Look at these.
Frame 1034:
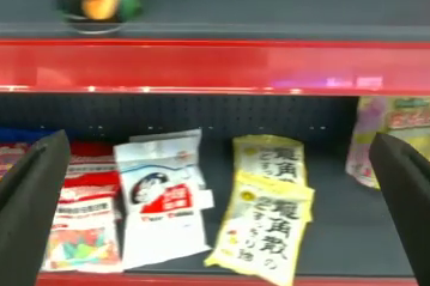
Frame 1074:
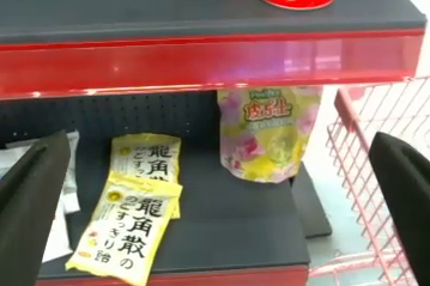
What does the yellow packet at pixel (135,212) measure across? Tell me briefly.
About 4.7 inches, judging by the image.

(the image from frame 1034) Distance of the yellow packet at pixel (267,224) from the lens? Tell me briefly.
Looks like 25.0 inches.

